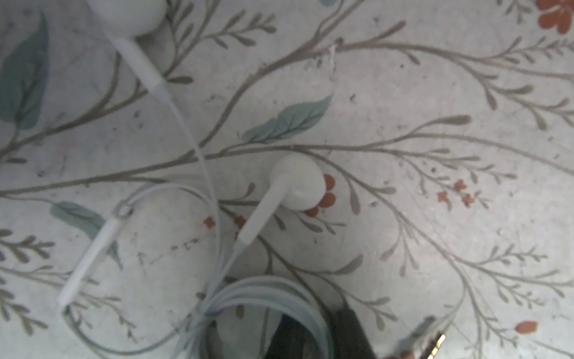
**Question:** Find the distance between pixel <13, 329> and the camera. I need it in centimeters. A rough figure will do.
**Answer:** 11 centimeters

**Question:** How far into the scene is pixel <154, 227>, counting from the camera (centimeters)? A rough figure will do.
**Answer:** 9 centimeters

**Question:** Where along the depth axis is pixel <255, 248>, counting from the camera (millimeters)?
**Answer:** 92 millimeters

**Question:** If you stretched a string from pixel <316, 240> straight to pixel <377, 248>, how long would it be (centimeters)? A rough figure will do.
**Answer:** 2 centimeters

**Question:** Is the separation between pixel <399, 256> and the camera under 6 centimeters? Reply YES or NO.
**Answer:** NO

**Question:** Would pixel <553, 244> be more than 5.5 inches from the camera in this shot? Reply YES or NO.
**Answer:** NO

